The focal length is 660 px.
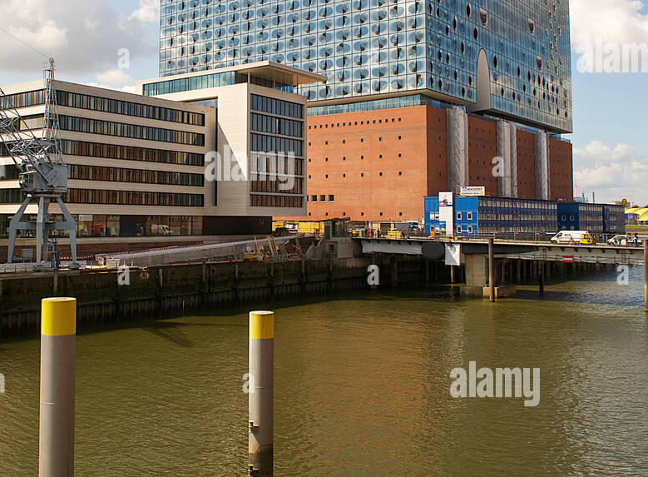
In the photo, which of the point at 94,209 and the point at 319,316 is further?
the point at 94,209

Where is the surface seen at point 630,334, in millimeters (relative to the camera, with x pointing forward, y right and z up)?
(44530, 19160, -5975)

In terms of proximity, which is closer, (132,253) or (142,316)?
(142,316)

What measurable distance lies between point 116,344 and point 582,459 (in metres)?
25.7

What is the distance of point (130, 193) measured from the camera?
70.3 meters

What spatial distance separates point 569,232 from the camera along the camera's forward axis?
241ft

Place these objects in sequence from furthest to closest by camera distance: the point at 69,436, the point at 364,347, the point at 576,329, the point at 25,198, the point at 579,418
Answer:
the point at 25,198, the point at 576,329, the point at 364,347, the point at 579,418, the point at 69,436

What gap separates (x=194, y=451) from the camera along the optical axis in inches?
806

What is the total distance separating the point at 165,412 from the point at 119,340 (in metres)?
16.1

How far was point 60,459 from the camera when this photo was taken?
7.97 m

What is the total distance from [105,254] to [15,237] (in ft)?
29.5

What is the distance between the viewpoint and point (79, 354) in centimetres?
3469

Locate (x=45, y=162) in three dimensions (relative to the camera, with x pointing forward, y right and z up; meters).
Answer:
(54.49, -24.06, 6.51)

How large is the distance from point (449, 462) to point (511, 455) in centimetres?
213

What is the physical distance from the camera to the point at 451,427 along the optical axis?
79.2ft

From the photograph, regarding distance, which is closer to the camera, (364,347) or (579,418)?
(579,418)

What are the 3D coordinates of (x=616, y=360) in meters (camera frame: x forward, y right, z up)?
(36.35, 14.96, -6.25)

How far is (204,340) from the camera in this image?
1550 inches

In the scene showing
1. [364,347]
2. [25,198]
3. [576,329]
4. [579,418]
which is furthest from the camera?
[25,198]

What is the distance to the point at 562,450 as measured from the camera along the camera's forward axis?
22102mm

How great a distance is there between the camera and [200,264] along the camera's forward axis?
180 ft

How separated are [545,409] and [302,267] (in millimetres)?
41715

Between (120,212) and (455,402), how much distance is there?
50.2 metres
